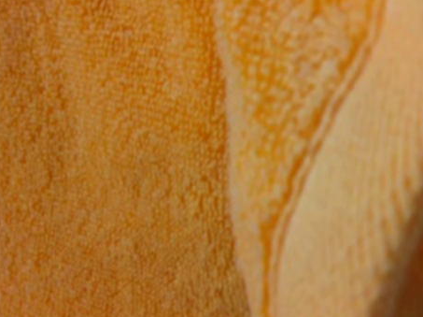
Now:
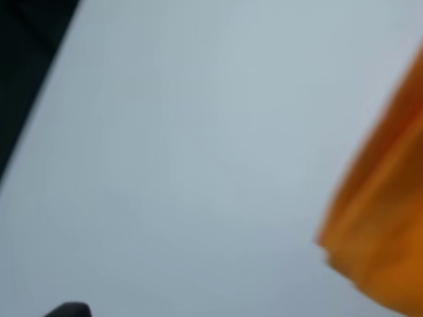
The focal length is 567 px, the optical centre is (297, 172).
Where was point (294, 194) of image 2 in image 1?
out of view
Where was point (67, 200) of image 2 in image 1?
out of view
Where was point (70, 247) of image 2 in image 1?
out of view
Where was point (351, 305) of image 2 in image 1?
out of view
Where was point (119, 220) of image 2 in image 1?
out of view
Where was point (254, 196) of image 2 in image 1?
out of view
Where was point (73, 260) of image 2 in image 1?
out of view
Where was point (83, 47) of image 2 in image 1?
out of view
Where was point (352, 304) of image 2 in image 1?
out of view
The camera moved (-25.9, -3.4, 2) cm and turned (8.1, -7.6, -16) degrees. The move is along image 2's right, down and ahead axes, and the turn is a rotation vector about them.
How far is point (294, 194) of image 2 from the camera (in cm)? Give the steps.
In image 1: out of view, so can't triangulate
Estimated depth ≈ 35.8 cm
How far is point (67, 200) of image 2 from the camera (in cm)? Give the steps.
In image 1: out of view, so can't triangulate
Estimated depth ≈ 55.1 cm
